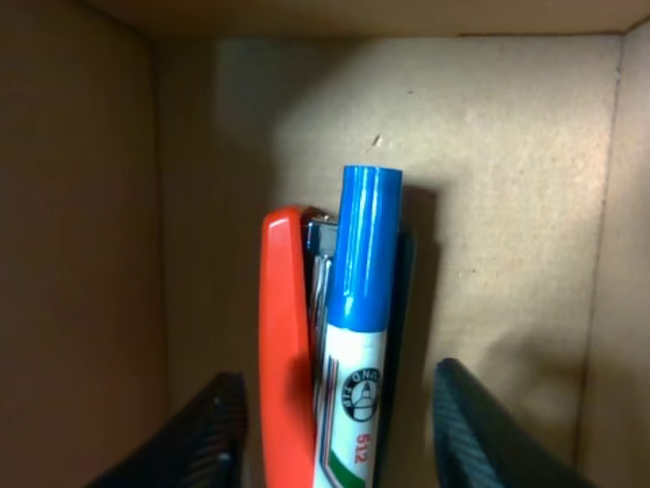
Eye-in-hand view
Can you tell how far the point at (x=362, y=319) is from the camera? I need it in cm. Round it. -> Roughly 10 cm
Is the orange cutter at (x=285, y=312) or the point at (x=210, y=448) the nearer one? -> The point at (x=210, y=448)
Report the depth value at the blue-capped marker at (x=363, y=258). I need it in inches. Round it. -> Roughly 4 in
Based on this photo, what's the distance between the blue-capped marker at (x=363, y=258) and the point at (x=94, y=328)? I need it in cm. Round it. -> Roughly 7 cm
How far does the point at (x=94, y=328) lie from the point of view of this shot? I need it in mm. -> Roughly 116 mm
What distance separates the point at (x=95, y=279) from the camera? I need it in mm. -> Roughly 116 mm
